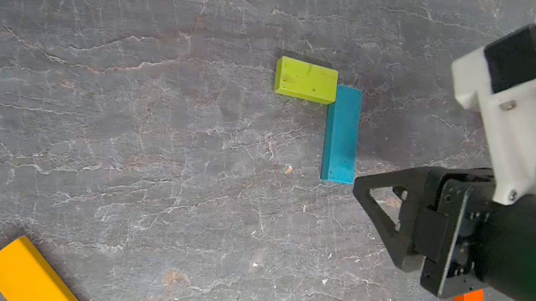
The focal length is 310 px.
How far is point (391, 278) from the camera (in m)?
0.330
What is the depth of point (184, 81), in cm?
27.2
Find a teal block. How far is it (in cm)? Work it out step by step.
Location: (342, 115)
Endpoints: (337, 182), (347, 86)
Size in the image = √((347 - 337)² + (182 - 86)²) = 97 px
Physical size ≈ 8.9 cm
Depth = focal length · physical size / size in the image = 310 · 8.9 / 97 = 28.4 cm
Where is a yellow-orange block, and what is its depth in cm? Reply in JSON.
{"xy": [28, 282], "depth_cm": 22.2}
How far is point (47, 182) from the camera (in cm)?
23.9
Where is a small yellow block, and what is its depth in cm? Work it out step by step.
Location: (303, 81)
Endpoints: (276, 73), (336, 87)
Size in the image = √((336 - 276)² + (87 - 73)²) = 62 px
Physical size ≈ 6.2 cm
Depth = focal length · physical size / size in the image = 310 · 6.2 / 62 = 31.0 cm
